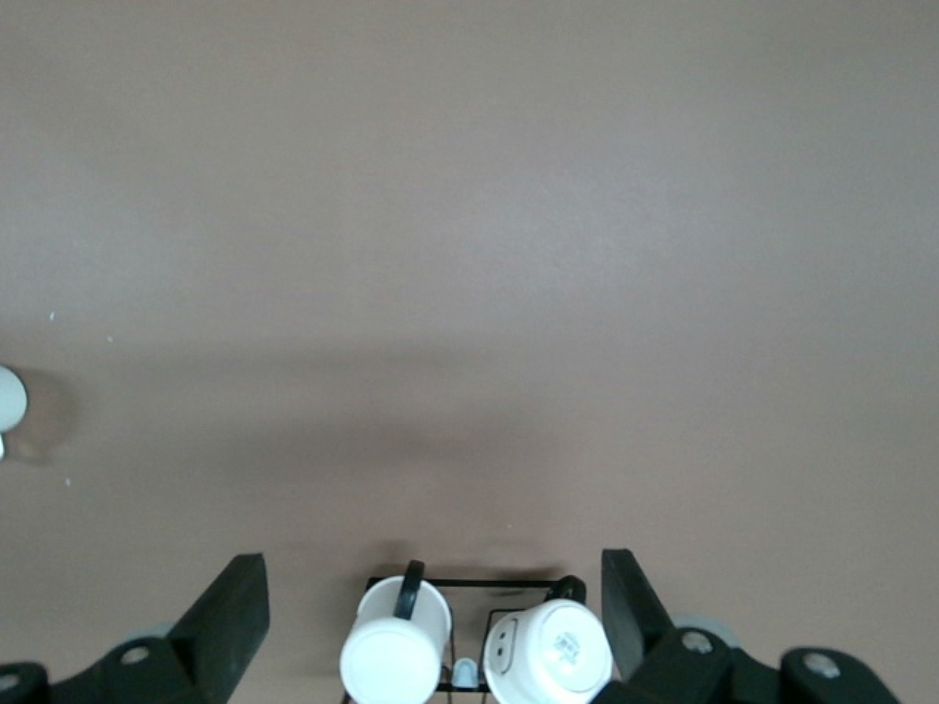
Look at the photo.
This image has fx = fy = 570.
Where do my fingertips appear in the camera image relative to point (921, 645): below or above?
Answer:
above
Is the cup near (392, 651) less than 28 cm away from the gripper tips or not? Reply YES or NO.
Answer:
NO
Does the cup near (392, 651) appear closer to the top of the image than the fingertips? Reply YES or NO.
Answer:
NO
